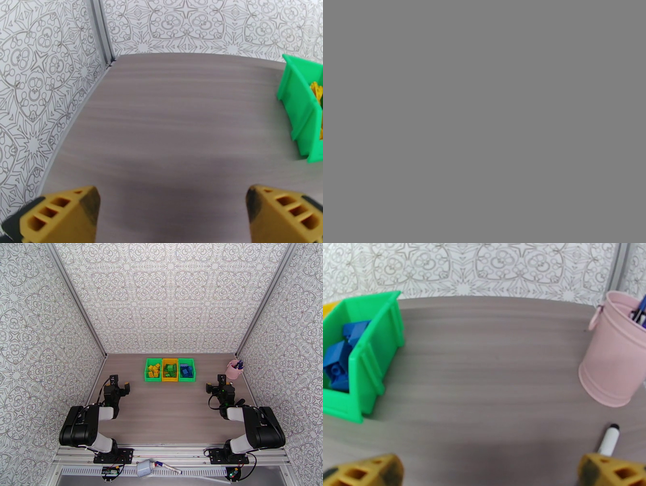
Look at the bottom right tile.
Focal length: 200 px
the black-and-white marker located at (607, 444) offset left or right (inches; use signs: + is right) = 4.6
